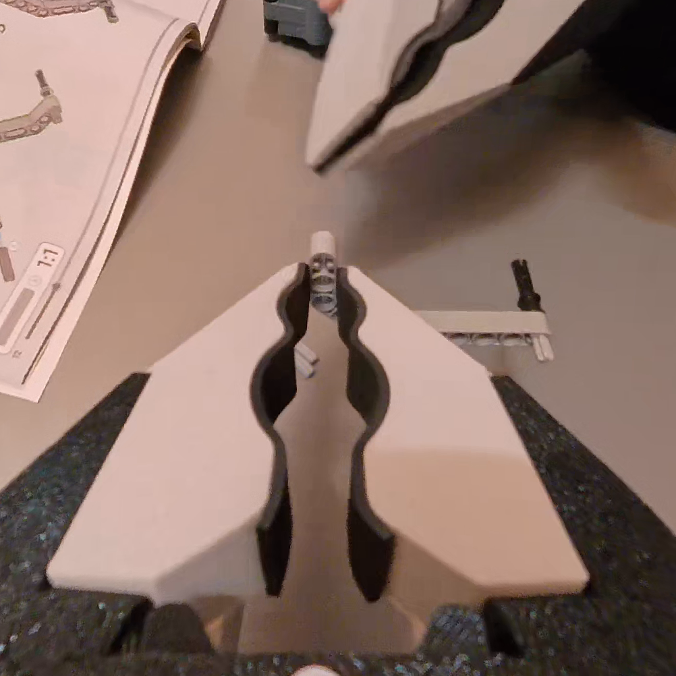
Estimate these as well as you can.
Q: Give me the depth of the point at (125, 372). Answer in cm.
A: 19.8 centimeters
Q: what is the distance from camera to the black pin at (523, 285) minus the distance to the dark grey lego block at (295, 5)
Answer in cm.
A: -7.9 centimeters
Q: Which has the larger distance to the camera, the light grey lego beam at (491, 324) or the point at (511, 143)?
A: The point at (511, 143)
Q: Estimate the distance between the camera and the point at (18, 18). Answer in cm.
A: 21.4 centimeters
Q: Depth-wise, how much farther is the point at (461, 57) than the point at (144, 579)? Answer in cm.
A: 9.2 centimeters
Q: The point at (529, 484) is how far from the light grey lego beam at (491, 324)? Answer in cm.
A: 9.0 centimeters
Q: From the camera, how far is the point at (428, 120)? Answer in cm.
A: 16.1 centimeters
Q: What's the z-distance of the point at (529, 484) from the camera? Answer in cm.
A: 7.8 centimeters
